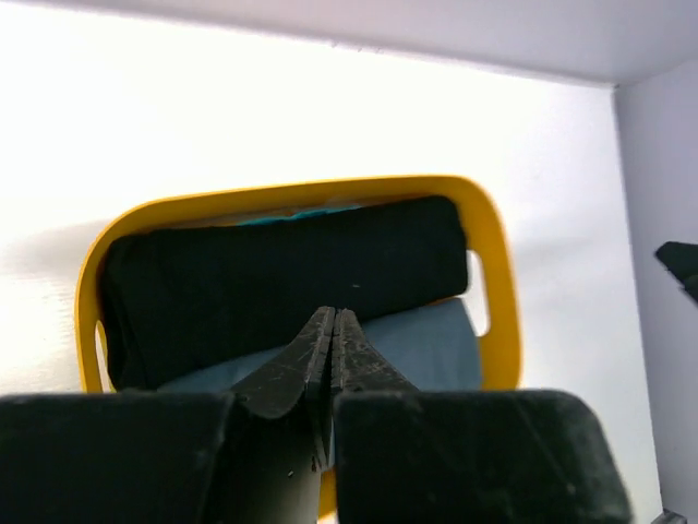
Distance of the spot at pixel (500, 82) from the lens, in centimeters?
54.0 cm.
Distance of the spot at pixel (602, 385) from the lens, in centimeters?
63.1 cm.
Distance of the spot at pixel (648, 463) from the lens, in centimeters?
3.0 cm.
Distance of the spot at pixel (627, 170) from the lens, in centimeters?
71.2 cm.
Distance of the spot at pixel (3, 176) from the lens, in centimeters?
28.1 cm.
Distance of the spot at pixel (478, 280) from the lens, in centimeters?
50.4 cm.
